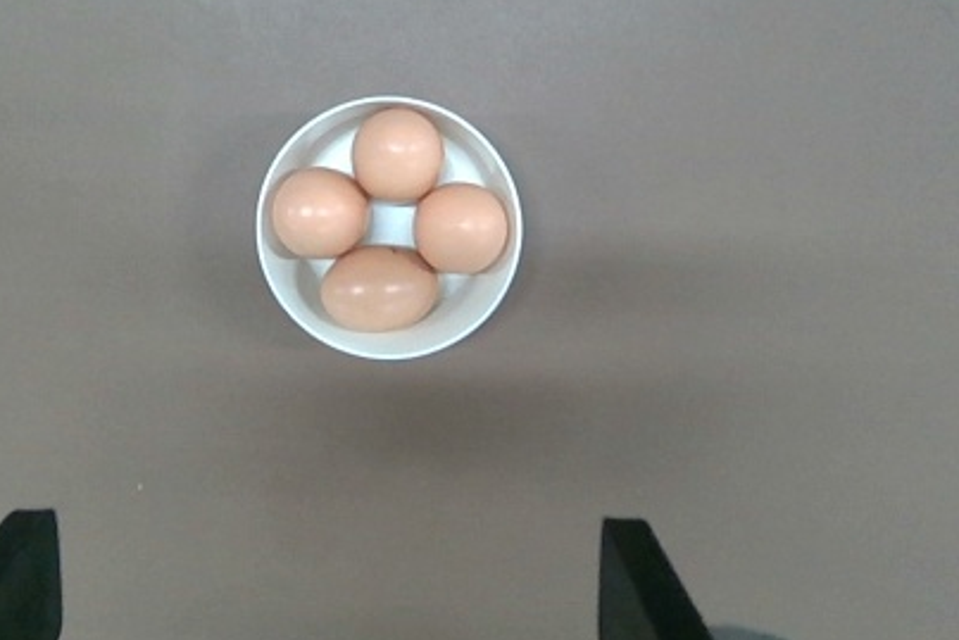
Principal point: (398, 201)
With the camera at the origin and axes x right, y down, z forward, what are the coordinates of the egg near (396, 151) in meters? (-0.001, -0.022, 0.404)
